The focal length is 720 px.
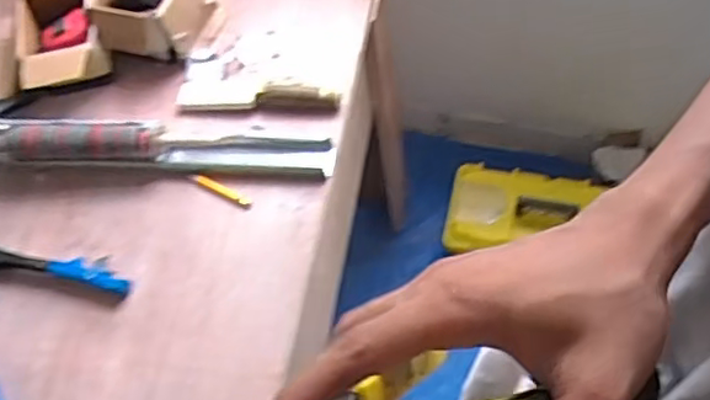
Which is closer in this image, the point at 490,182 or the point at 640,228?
the point at 640,228

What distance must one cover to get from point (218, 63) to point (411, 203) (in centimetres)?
75.8

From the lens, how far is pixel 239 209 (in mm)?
934

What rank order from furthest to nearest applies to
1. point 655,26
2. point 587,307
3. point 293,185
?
1. point 655,26
2. point 293,185
3. point 587,307

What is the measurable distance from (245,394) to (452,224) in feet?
2.495

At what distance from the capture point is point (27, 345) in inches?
34.63

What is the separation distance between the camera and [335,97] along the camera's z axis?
996 mm

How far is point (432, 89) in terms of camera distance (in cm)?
177.4

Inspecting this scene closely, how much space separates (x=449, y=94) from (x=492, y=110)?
5.39 inches

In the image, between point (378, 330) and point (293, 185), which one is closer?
point (378, 330)

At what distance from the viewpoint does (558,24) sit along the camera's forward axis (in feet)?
4.673

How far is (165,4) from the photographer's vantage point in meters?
1.008

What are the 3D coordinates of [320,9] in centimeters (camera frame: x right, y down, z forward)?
(-5.1, -29.7, 111.3)

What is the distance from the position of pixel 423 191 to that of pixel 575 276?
1.459 m

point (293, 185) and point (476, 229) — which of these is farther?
point (476, 229)

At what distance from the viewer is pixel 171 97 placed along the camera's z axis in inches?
41.19

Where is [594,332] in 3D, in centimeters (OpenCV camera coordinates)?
(8.9, 4.9, 26.2)

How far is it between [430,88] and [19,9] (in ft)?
3.126

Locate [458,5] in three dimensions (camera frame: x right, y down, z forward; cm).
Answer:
(22.3, -41.7, 150.4)

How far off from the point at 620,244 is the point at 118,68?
2.986 ft

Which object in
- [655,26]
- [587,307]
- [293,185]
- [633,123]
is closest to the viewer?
[587,307]

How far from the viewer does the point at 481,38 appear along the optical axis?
5.023ft

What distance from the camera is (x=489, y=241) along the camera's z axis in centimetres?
147.6
